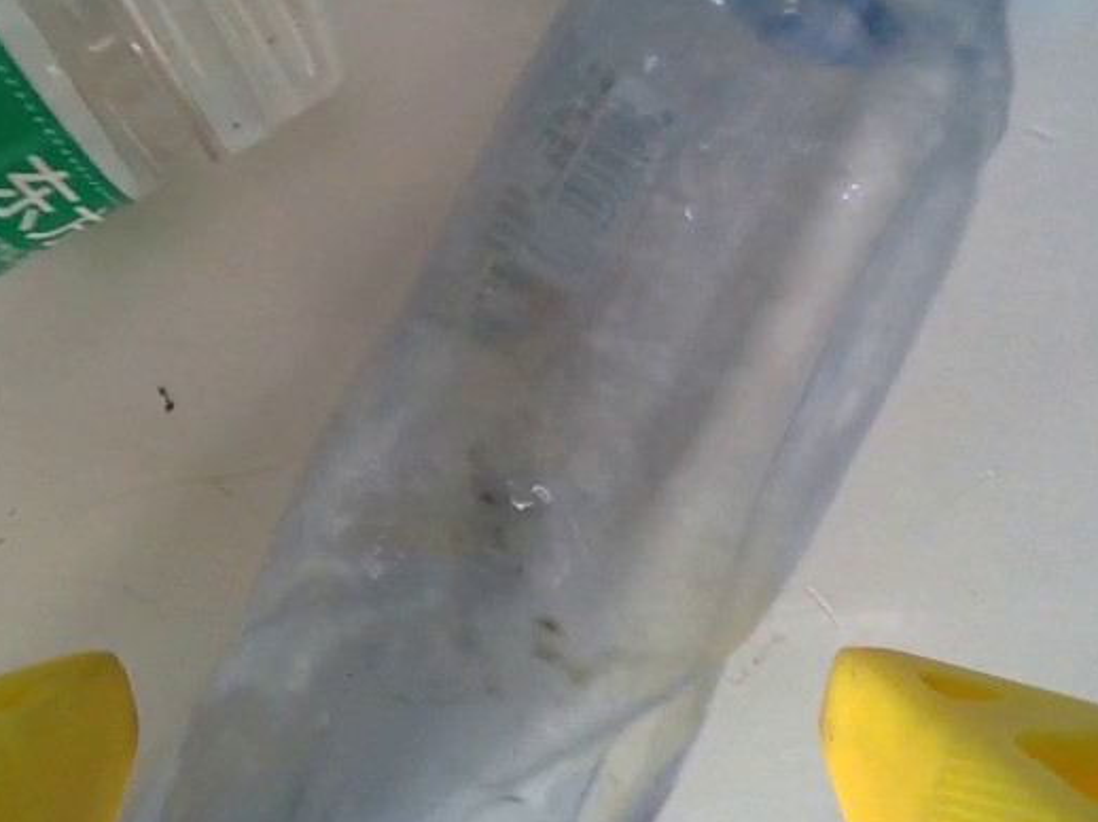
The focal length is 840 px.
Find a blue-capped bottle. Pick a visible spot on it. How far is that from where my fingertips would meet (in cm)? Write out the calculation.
Where the fingertips would meet: at (477, 694), depth: about 9.4 cm
Blue-capped bottle: at (569, 486), depth: about 11.8 cm
Ahead = object depth - fingertip depth = 11.8 - 9.4 = 2.4 cm
Right of the fingertips: about 1.3 cm
Down from the fingertips: about -2.0 cm
Straight-line distance = sqrt(ahead^2 + right^2 + down^2) = sqrt(2.4^2 + 1.3^2 + (-2.0)^2) = 3.4 cm
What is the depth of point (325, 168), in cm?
11.8
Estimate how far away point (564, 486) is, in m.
0.12
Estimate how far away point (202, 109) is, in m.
0.09
